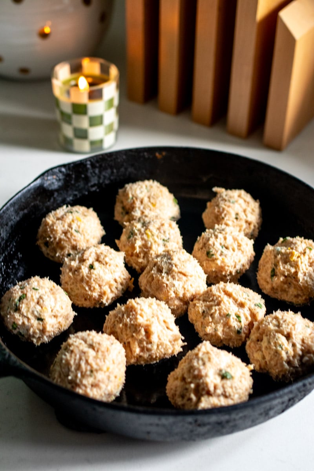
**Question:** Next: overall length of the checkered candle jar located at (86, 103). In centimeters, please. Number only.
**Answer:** 8.3

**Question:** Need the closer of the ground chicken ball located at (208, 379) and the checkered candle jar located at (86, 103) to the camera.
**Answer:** ground chicken ball

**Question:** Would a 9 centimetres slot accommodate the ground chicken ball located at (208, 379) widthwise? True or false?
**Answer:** True.

